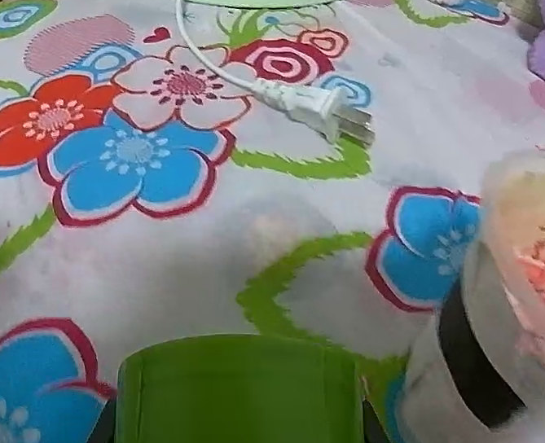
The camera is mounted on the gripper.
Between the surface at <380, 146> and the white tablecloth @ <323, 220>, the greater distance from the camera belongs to the surface at <380, 146>.
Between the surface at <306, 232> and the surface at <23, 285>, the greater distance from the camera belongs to the surface at <306, 232>.
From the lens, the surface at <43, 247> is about 166mm away.
